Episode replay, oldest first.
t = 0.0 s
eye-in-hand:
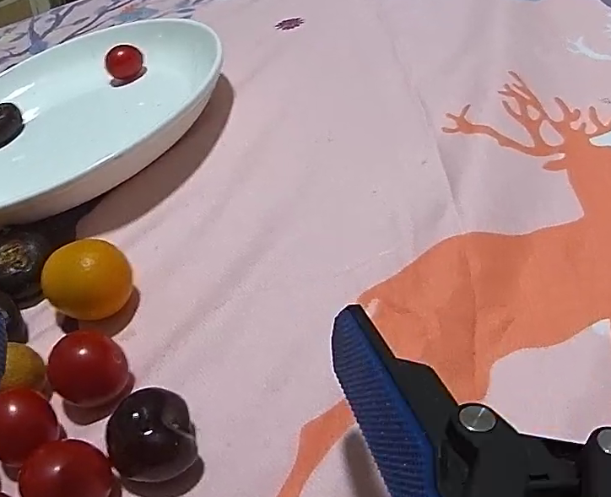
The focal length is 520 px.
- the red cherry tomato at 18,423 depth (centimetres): 15.1
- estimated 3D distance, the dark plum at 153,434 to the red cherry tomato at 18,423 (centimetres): 5.0
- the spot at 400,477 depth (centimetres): 8.3
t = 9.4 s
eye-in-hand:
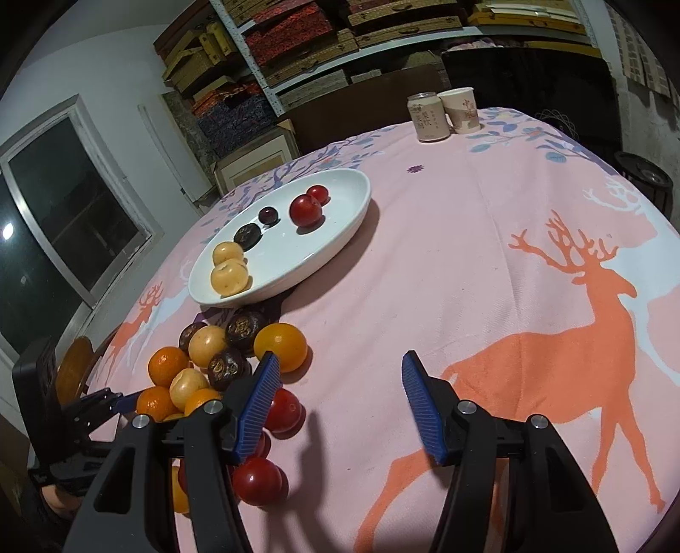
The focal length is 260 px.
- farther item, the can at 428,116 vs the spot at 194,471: can at 428,116
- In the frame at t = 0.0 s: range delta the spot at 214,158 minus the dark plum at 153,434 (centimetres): 14.1
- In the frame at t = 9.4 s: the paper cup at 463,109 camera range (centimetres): 34.7
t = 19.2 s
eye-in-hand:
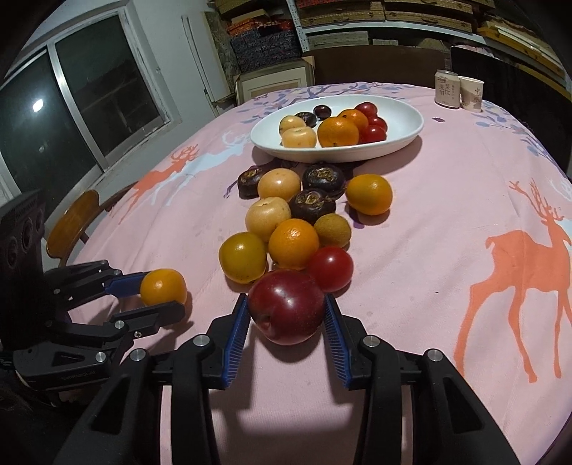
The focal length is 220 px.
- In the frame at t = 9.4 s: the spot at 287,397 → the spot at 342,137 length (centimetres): 138.2
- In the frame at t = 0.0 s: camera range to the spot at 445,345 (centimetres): 17.6
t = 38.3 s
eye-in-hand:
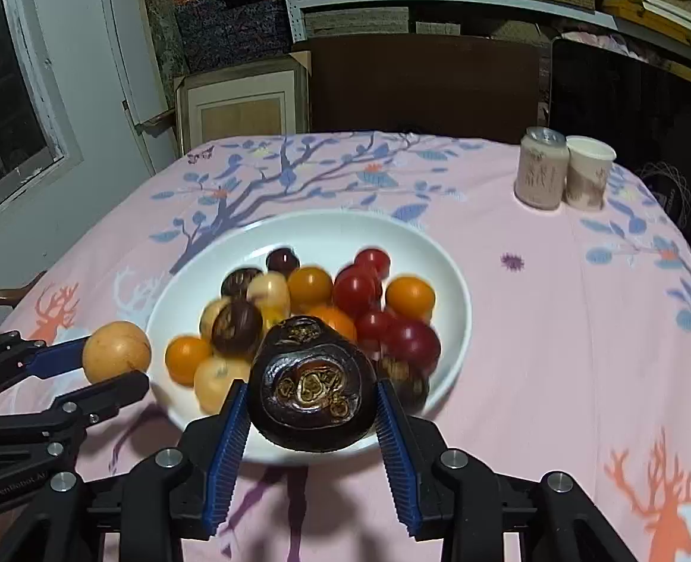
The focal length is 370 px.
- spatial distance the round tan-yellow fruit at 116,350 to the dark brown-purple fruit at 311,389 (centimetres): 12.0
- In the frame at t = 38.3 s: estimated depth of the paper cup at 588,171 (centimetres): 36.8
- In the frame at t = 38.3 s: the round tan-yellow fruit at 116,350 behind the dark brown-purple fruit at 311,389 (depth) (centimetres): 5.2
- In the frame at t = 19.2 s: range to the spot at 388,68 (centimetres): 88.5
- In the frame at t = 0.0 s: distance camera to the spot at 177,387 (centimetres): 18.2
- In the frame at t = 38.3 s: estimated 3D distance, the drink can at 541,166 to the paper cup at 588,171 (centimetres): 6.8
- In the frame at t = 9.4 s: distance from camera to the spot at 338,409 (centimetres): 14.7
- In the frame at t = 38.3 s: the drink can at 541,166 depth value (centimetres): 38.0
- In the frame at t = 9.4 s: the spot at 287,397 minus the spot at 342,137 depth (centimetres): -107.4
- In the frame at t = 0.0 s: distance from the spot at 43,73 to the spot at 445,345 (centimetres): 40.1
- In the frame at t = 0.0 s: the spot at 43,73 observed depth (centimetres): 39.7
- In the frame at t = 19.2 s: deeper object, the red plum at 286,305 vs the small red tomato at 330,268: small red tomato
